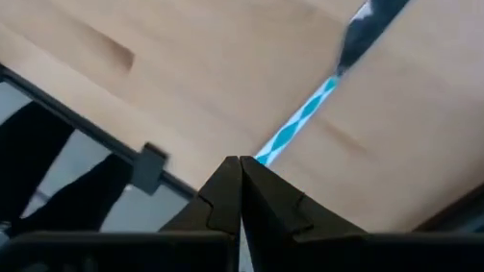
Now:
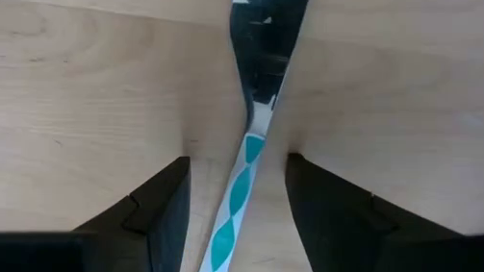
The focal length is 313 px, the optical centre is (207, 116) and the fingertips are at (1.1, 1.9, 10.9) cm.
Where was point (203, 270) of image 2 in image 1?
[268, 144]
